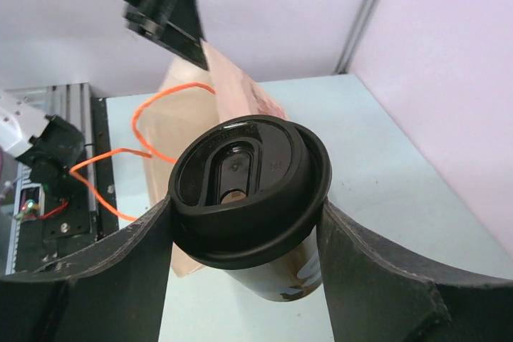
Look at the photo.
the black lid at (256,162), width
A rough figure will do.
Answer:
Around 7 cm, I'd say.
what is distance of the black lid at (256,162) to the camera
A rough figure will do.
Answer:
The depth is 14 cm.
